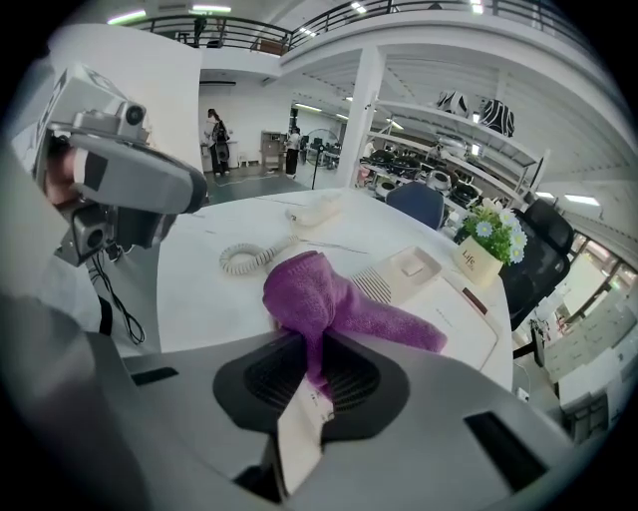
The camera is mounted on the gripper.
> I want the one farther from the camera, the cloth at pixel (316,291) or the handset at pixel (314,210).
The handset.
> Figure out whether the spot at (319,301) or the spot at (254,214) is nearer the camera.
The spot at (319,301).
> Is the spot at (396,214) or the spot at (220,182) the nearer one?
The spot at (396,214).
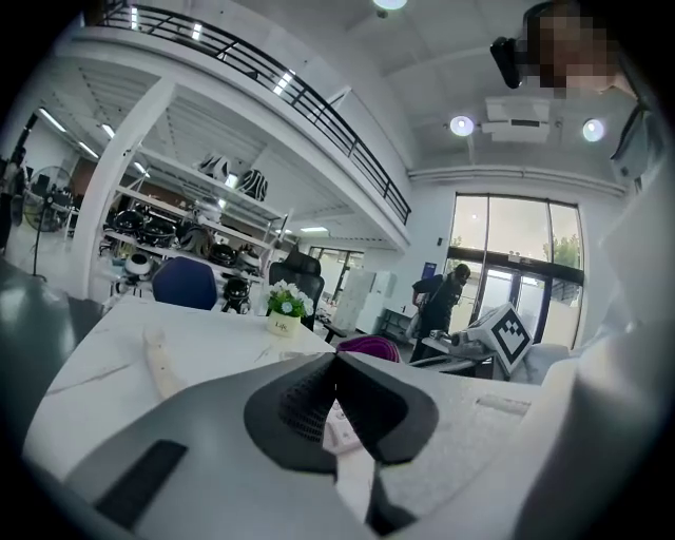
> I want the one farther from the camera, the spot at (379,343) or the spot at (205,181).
The spot at (205,181).
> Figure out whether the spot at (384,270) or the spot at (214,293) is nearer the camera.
The spot at (214,293).
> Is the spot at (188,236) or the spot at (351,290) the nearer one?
The spot at (188,236).
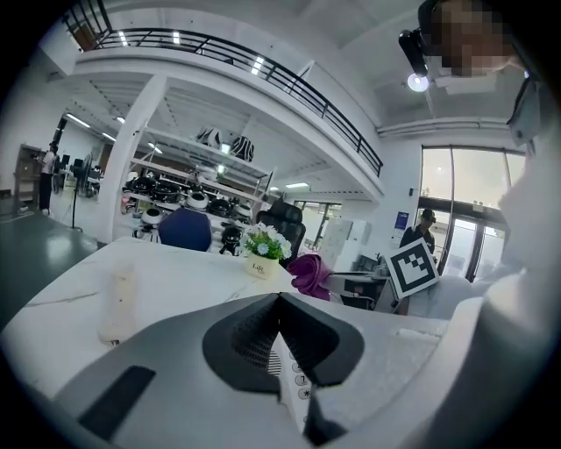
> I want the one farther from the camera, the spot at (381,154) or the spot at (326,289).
The spot at (381,154).
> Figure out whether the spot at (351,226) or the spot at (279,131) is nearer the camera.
The spot at (279,131).
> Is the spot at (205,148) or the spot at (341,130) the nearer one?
The spot at (205,148).
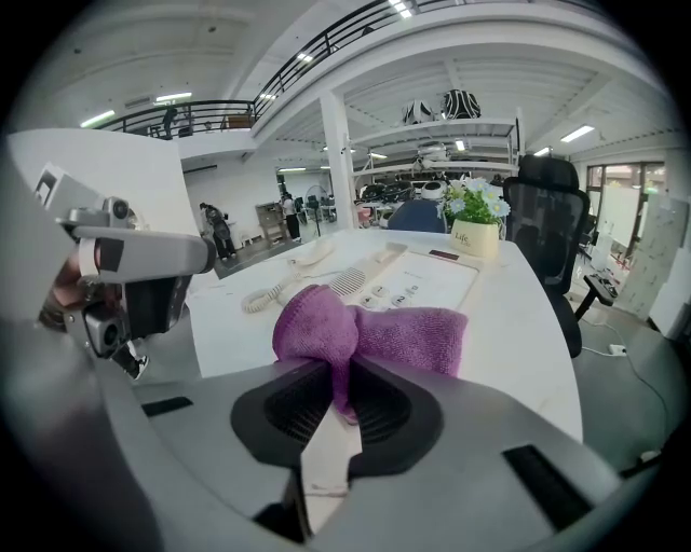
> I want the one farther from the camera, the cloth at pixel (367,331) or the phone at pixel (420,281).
The phone.
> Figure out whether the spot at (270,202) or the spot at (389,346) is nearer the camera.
The spot at (389,346).
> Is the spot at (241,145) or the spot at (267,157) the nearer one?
The spot at (241,145).
